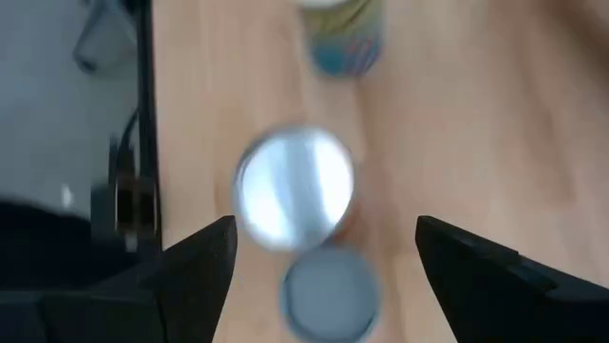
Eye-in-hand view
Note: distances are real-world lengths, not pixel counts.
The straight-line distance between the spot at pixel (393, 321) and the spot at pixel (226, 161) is 189 millimetres.
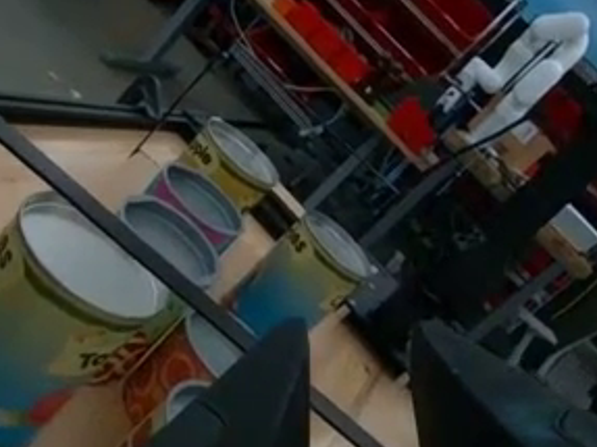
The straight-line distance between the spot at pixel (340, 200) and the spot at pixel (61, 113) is 2717 millimetres.
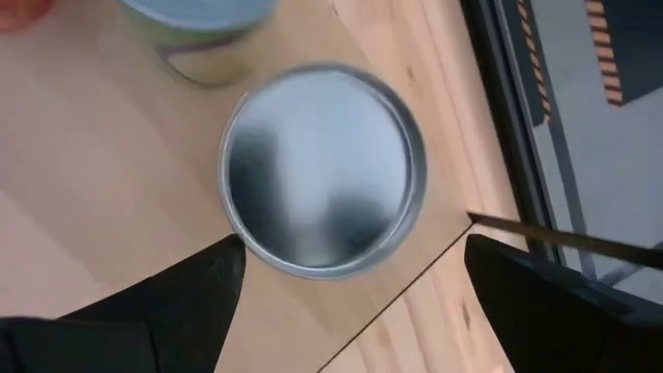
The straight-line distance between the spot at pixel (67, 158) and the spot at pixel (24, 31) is 63 millimetres.
